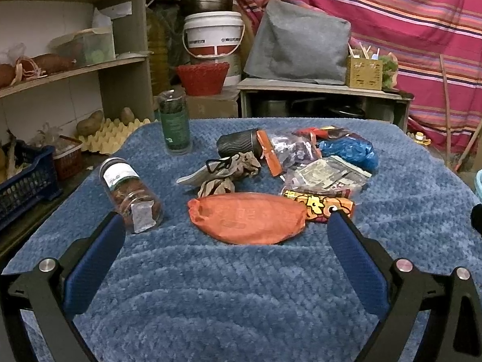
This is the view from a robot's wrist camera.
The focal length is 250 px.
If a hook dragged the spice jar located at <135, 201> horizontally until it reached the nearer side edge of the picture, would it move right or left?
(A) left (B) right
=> A
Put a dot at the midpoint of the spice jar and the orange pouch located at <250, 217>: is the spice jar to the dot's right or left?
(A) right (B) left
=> B
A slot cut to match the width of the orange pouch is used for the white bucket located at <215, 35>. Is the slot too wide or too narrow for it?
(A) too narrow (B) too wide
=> A
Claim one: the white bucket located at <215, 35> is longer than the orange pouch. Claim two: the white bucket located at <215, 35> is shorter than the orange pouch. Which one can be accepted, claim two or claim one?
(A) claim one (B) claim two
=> A
